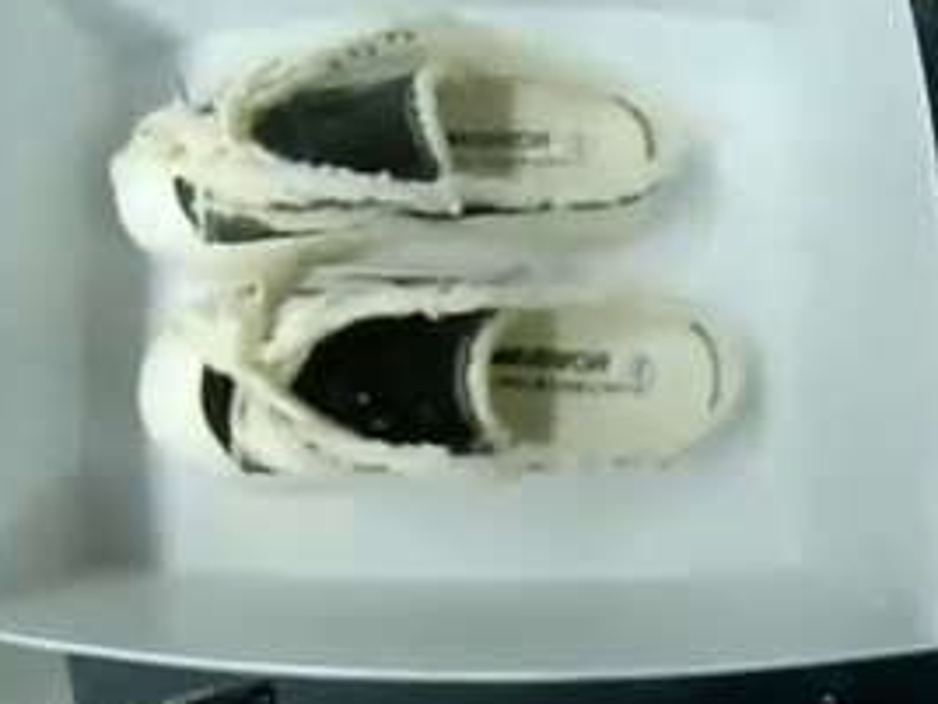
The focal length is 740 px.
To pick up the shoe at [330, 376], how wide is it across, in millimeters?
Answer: 73
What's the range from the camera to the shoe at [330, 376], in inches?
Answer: 11.3
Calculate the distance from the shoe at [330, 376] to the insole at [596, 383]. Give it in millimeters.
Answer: 110
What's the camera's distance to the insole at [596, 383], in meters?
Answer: 0.312
